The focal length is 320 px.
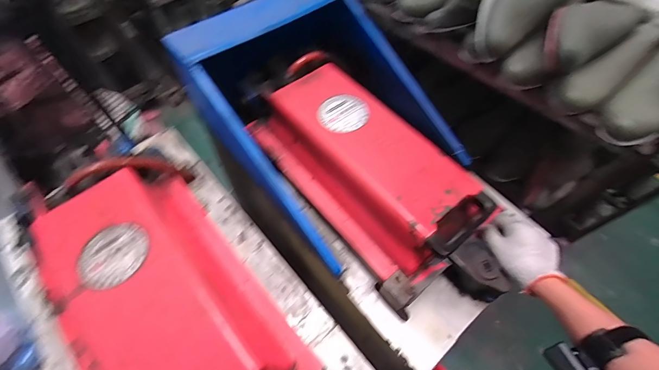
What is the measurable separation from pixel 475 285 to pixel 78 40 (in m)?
1.976

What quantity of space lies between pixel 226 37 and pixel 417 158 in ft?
1.516

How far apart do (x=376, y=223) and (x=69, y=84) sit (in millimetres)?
1447

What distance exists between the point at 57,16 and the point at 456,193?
1.871m

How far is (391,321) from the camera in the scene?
579 mm

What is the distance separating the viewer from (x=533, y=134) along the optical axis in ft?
2.899

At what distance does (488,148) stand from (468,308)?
0.617m

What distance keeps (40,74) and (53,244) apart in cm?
112.9

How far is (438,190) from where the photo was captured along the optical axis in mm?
567

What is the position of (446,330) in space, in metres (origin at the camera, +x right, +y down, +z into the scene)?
(0.206, 0.257, 0.572)

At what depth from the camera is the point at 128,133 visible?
64.04 inches

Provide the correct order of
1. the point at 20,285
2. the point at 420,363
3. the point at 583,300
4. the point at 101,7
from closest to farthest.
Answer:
1. the point at 583,300
2. the point at 420,363
3. the point at 20,285
4. the point at 101,7

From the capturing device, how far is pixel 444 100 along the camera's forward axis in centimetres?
97.9

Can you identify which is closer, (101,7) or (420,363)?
(420,363)

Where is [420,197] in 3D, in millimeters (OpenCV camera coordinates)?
(158, 21, 560)

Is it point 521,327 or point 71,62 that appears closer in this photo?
point 521,327

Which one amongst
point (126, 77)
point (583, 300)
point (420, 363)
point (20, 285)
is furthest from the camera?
point (126, 77)

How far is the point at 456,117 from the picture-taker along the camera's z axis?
1011 millimetres

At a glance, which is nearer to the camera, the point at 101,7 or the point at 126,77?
the point at 101,7

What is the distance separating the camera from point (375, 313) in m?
0.583

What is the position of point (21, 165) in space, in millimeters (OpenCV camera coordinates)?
(-1230, -77, 1293)

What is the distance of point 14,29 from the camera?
1145mm

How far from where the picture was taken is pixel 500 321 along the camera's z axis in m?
1.380
